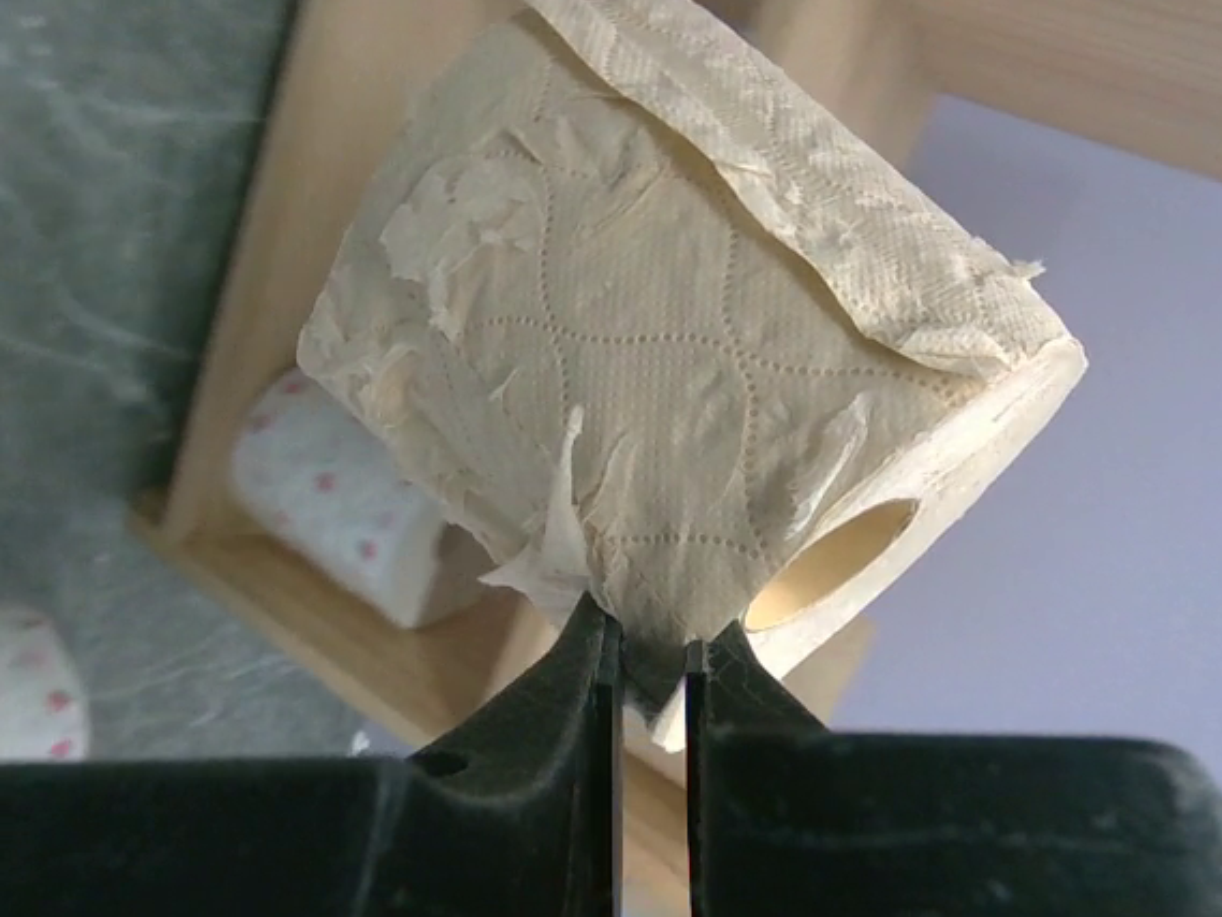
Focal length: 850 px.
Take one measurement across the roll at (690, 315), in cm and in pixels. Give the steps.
True size: about 9.3 cm
Edge pixels: (498, 562), (839, 125)
Size in the image = sqrt((839 - 498)^2 + (562 - 125)^2) = 554 px
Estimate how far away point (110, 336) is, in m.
0.420
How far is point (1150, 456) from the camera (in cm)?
52.5
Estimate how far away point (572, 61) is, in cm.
13.8
